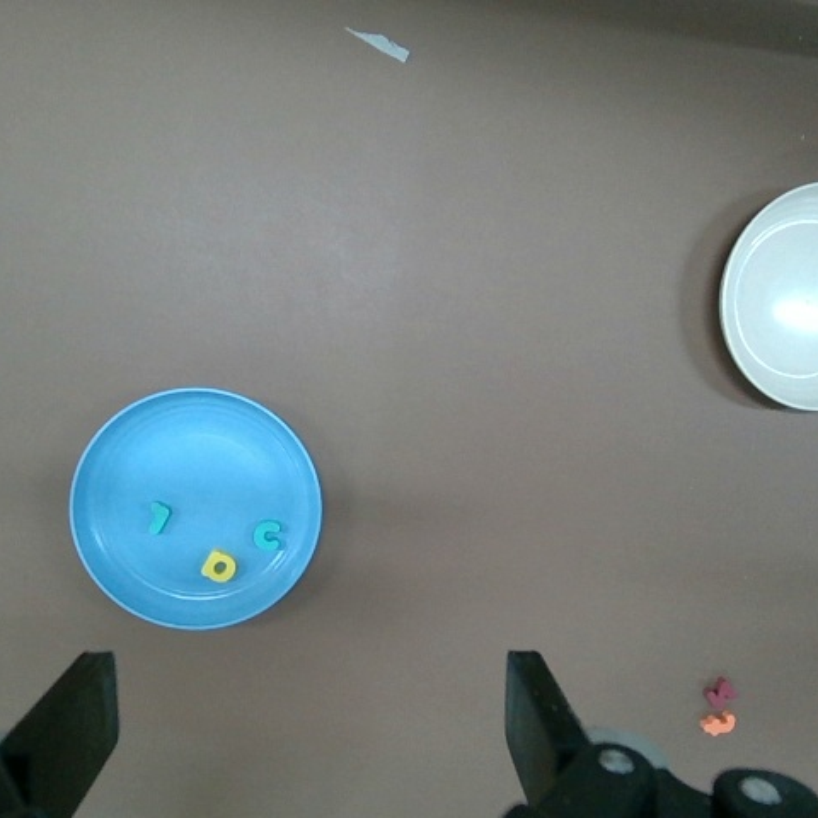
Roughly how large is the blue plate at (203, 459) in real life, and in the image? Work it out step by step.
Physical span ~ 19.7 cm
Edge pixels: (70, 508), (321, 508)
Apparent span = 321 - 70 = 251 px
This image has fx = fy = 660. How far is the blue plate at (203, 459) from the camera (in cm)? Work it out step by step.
Distance = focal length * physical span / apparent span = 660 * 19.7 / 251 = 51.8 cm
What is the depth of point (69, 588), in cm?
54.6
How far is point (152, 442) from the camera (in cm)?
53.7
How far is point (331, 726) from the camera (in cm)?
58.3
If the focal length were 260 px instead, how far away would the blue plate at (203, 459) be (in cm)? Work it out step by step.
Distance = focal length * physical span / apparent span = 260 * 19.7 / 251 = 20.4 cm
